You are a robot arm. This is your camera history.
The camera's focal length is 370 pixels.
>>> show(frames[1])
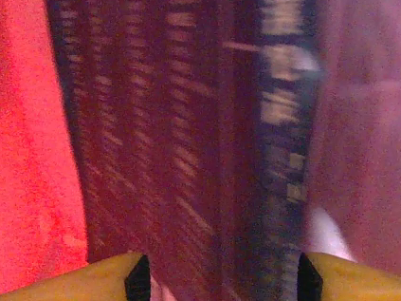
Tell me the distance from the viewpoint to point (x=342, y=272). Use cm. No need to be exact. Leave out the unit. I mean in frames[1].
8

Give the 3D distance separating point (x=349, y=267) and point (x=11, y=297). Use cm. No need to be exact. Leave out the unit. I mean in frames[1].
7

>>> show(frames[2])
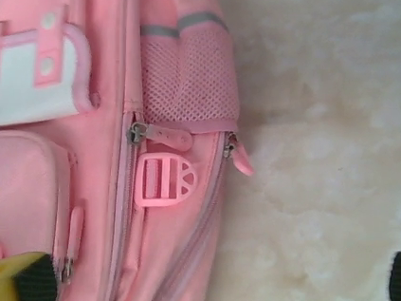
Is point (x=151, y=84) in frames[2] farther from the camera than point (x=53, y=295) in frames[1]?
Yes.

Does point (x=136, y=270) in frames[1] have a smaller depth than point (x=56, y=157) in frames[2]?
Yes.

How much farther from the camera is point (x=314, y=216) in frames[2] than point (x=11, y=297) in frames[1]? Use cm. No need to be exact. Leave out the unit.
20

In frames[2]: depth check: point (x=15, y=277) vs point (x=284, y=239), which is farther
point (x=284, y=239)

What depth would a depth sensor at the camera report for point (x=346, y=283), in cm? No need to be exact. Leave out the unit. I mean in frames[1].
7

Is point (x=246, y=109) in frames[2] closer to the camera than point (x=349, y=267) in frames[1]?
No.

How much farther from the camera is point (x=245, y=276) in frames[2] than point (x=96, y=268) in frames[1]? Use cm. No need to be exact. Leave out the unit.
20

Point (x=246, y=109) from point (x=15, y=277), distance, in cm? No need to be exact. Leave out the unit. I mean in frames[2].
26

